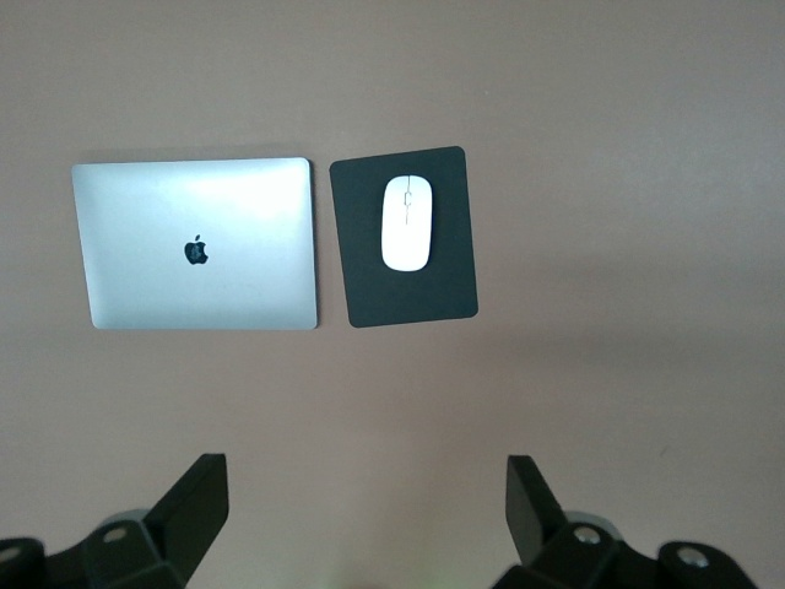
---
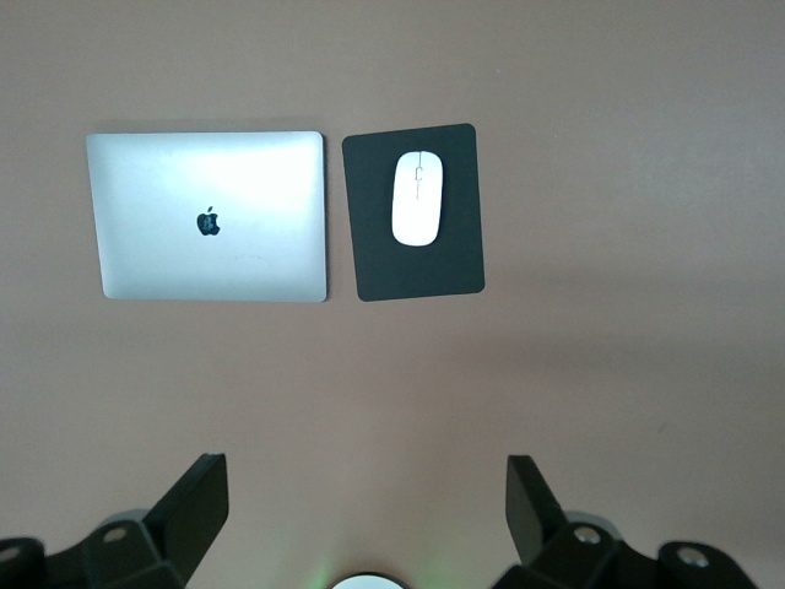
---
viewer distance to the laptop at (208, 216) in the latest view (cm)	60.5
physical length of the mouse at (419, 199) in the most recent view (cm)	11.4
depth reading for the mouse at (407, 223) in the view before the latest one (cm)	57.2
